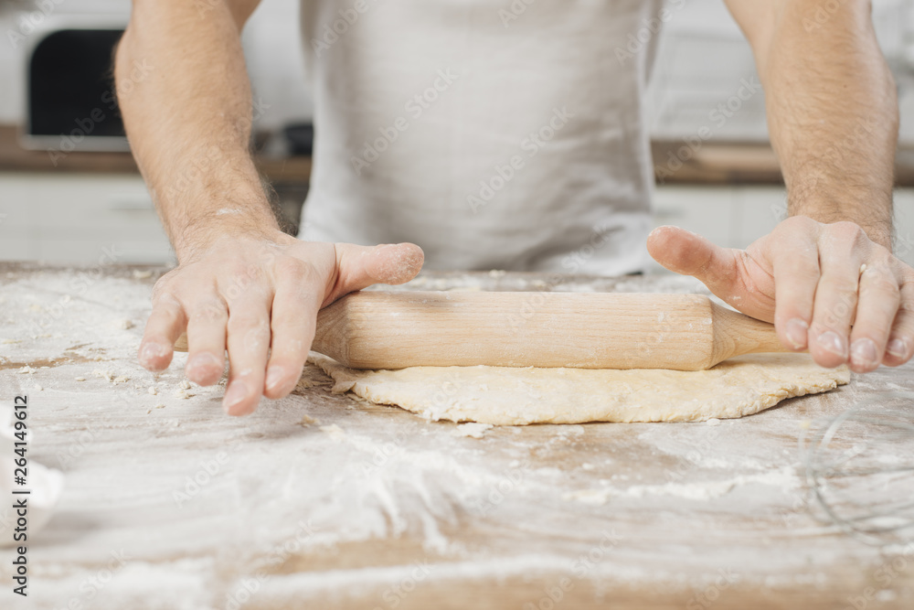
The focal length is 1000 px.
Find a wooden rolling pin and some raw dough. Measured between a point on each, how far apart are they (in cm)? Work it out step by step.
Wooden rolling pin: at (536, 333), depth ≈ 63.3 cm
Raw dough: at (589, 390), depth ≈ 60.4 cm
Gap across the image ≈ 4.4 cm
Depth gap = 63.3 - 60.4 = 2.9 cm
Distance = sqrt(gap across the image^2 + depth gap^2) = sqrt(4.4^2 + 2.9^2) = 5.3 cm
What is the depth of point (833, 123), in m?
0.764
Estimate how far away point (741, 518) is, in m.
0.479
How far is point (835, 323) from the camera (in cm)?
56.4
